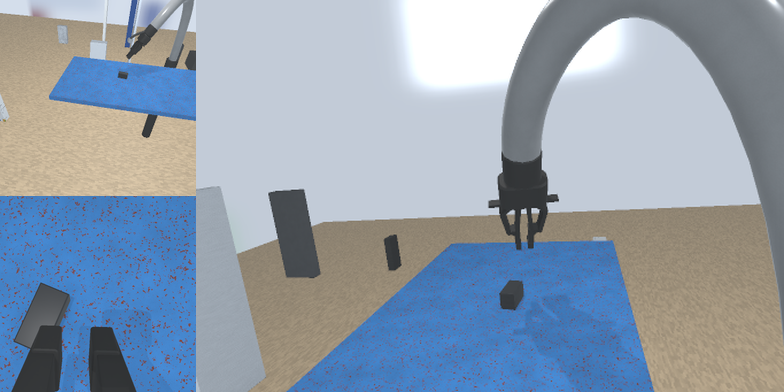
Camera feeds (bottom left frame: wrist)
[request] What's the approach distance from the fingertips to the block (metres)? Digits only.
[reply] 0.089
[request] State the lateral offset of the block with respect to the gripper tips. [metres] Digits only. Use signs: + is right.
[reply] -0.032
